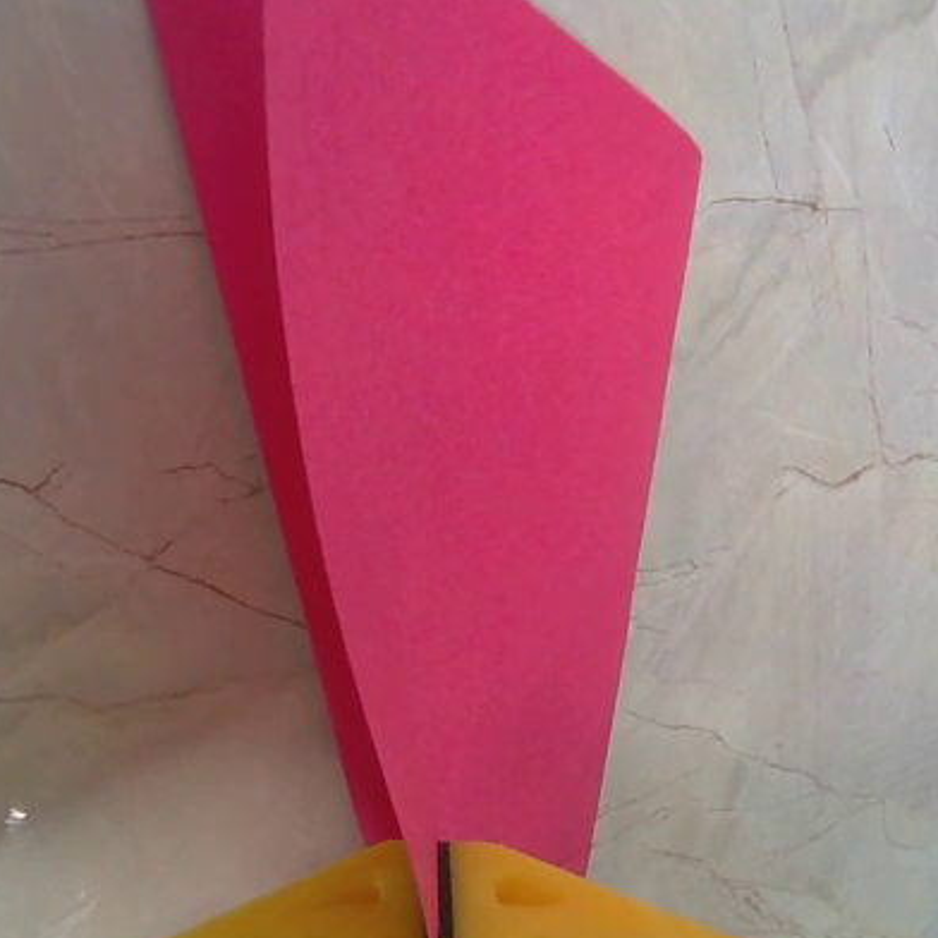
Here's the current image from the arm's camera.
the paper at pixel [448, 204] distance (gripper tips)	7.9 cm
